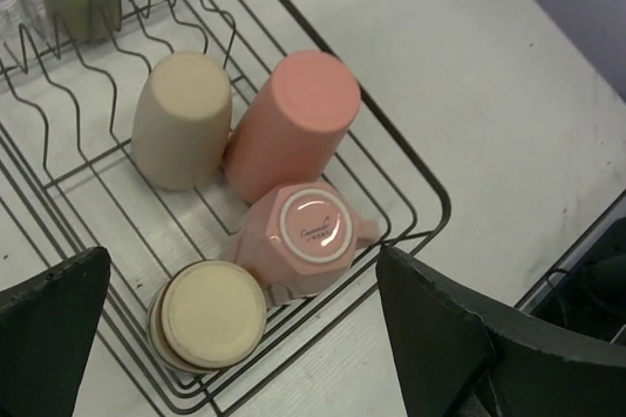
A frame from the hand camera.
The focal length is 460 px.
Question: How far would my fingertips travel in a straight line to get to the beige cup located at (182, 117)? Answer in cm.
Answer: 16.9

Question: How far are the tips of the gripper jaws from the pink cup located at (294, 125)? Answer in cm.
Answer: 15.5

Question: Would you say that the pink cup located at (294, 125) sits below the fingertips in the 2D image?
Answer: no

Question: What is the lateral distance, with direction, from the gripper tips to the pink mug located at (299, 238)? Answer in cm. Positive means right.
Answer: 3.0

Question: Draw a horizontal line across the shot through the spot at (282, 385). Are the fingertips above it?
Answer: yes

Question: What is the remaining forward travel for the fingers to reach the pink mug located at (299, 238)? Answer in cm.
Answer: 8.8

